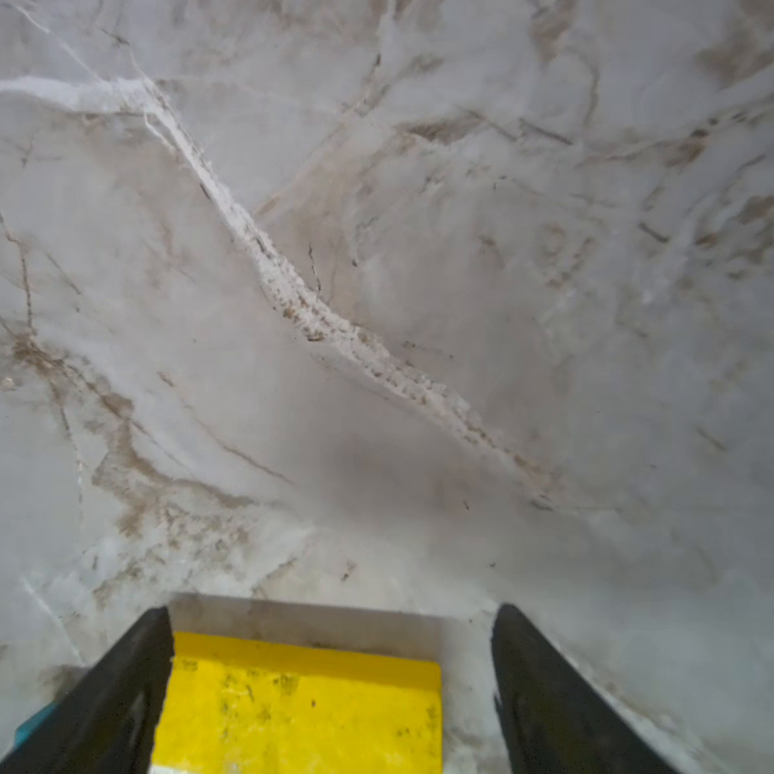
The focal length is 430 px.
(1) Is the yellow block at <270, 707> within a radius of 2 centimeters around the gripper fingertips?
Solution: no
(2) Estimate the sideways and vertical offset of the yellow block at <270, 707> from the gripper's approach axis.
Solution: left: 1.8 centimeters and down: 4.0 centimeters
